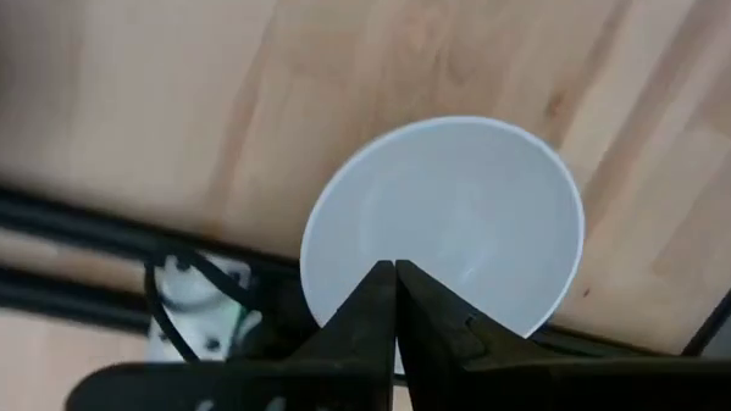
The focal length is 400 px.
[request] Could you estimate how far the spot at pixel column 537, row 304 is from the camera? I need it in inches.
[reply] 9.2 in from the camera.
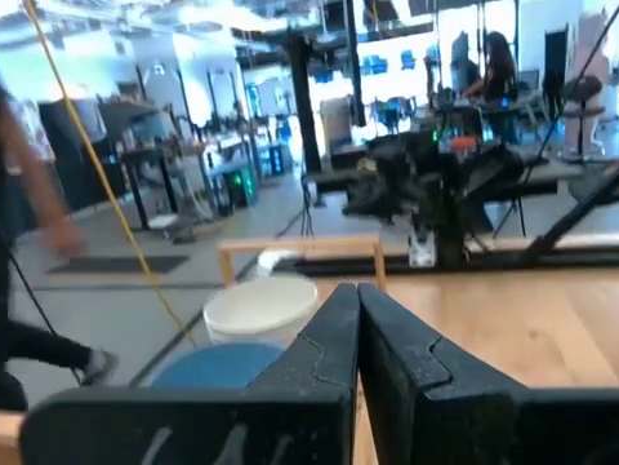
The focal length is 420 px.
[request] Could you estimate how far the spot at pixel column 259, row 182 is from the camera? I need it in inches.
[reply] 217.9 in from the camera.
